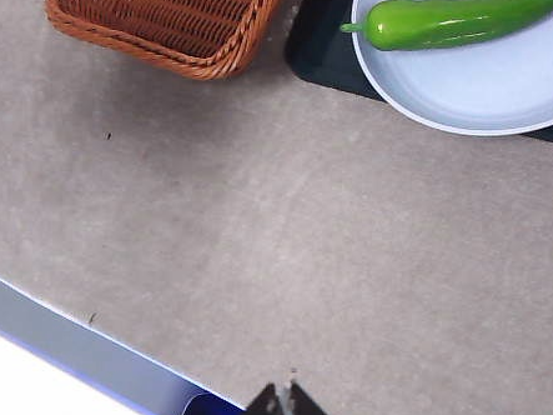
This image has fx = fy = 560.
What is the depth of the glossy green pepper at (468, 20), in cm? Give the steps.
True span ≈ 13.5 cm
Opposite edges: (341, 27), (545, 17)
Span in pixels = √((545 − 341)² + (27 − 17)²) = 204 px
Distance from the camera = focal length × true span ÷ span in pixels = 560 × 13.5 ÷ 204 = 37.1 cm
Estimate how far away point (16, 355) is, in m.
0.472
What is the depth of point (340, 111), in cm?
42.3
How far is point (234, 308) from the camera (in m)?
0.419
